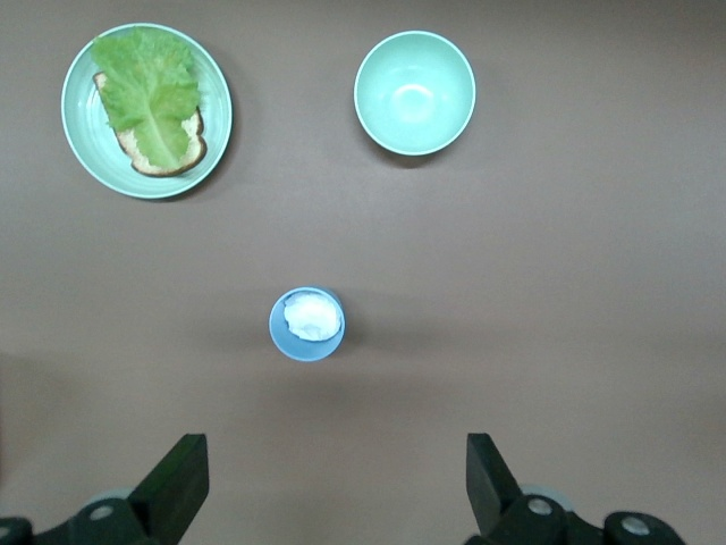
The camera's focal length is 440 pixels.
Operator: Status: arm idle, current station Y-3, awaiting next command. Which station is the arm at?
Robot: The arm is at station Y-3.
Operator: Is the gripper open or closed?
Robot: The gripper is open.
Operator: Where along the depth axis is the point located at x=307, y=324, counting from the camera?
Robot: 0.562 metres or so.
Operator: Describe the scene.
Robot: A plain grey-brown surface is seen from above, with a mint-green plate at the top left holding a slice of bread topped with a lettuce leaf. An empty mint-green bowl sits to the right of the plate, and a small blue cup with something white in it is near the middle. Two dark gripper fingers reach in from the bottom edge.
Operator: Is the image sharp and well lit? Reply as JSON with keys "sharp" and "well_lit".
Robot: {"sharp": true, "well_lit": true}
